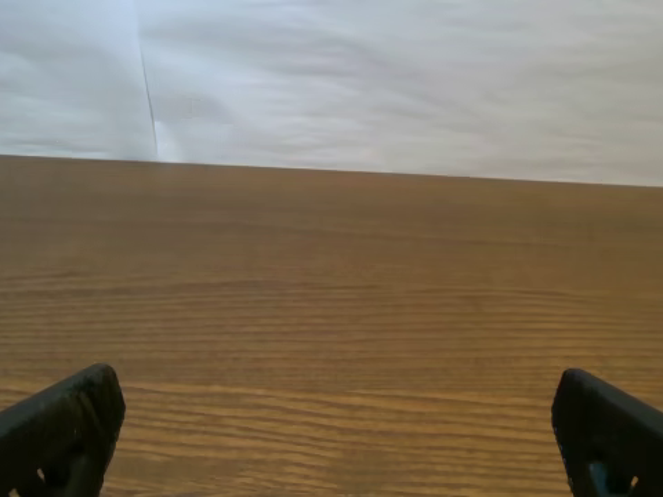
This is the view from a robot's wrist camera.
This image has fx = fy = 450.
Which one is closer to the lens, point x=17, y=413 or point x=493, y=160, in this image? point x=17, y=413
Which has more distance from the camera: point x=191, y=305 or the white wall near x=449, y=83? the white wall near x=449, y=83
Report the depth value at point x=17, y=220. 0.487 m
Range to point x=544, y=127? 0.611 m
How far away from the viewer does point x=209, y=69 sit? 0.571 m
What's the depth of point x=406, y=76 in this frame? 0.575 m
